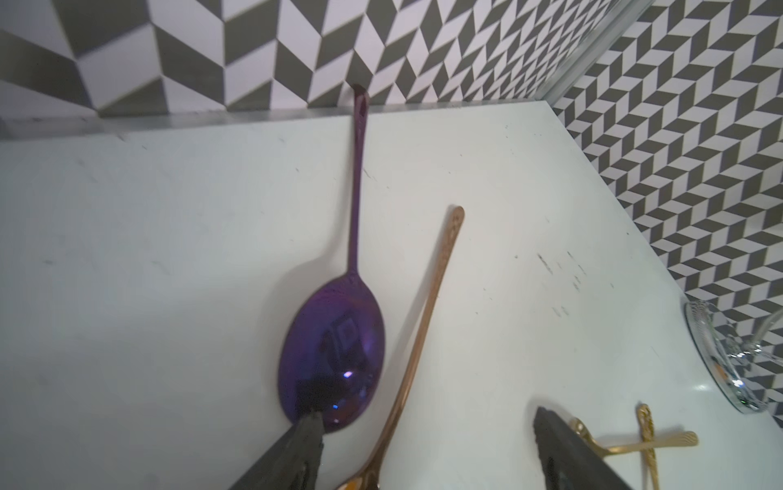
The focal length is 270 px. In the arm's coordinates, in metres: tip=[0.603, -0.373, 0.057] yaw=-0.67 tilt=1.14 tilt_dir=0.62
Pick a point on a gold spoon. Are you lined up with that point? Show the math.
Gold spoon: at (368, 473)
Going straight down, the gripper lands at: (377, 425)
Offset right in the image ~ -0.004 m
Offset up in the image ~ -0.016 m
Image right, in the arm's axes = (cos(yaw), sin(yaw)) = (cos(-0.67), sin(-0.67)) = (0.784, -0.621)
Image up, in the arm's axes = (-sin(yaw), cos(yaw)) = (0.621, 0.784)
Move = offset right * image right + offset up * image up = -0.004 * (0.784, -0.621) + (-0.016) * (0.621, 0.784) = (-0.013, -0.010) m
Goal = tip + move = (0.603, -0.373) + (-0.013, -0.010) = (0.590, -0.383) m
Length of the move = sqrt((-0.013)**2 + (-0.010)**2) = 0.016 m
Lined up (within 0.02 m)? 0.016 < 0.02, so yes
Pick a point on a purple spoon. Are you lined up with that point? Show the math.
Purple spoon: at (332, 348)
Going straight down, the gripper lands at: (377, 425)
Offset right in the image ~ -0.026 m
Offset up in the image ~ 0.024 m
Image right, in the arm's axes = (cos(yaw), sin(yaw)) = (cos(-0.67), sin(-0.67)) = (0.784, -0.621)
Image up, in the arm's axes = (-sin(yaw), cos(yaw)) = (0.621, 0.784)
Move = offset right * image right + offset up * image up = -0.026 * (0.784, -0.621) + 0.024 * (0.621, 0.784) = (-0.005, 0.035) m
Goal = tip + move = (0.603, -0.373) + (-0.005, 0.035) = (0.598, -0.338) m
Length of the move = sqrt((-0.005)**2 + 0.035**2) = 0.035 m
Lined up (within 0.02 m)? 0.035 >= 0.02, so no
